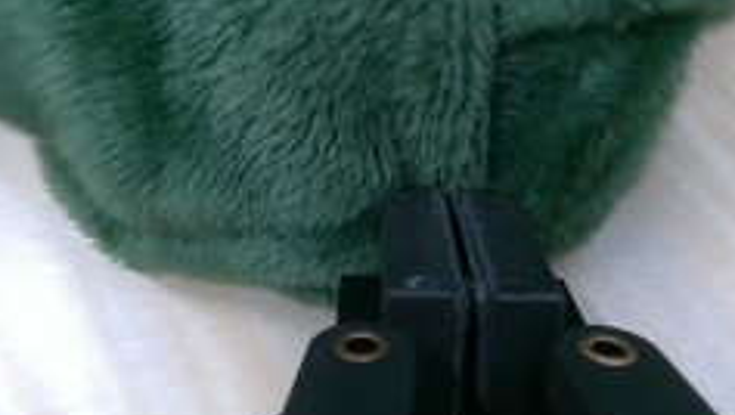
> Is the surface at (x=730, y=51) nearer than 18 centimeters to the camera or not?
Yes
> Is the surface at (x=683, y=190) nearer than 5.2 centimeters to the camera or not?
No
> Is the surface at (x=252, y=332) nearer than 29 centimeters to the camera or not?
Yes
